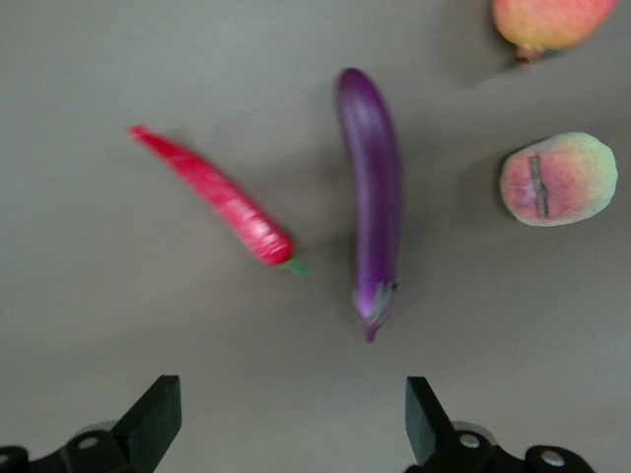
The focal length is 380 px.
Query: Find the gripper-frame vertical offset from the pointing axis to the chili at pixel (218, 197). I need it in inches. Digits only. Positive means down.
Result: -3.3
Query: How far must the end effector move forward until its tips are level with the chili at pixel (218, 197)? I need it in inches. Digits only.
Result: 6.6
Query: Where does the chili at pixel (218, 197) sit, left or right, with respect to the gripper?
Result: left
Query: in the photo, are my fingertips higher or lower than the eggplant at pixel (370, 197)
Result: lower
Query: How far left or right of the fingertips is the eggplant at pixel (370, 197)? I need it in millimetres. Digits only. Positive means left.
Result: -53
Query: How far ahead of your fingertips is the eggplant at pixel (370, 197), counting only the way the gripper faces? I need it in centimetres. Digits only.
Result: 15.9
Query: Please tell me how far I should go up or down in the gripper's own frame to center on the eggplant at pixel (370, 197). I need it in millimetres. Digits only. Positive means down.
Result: -84
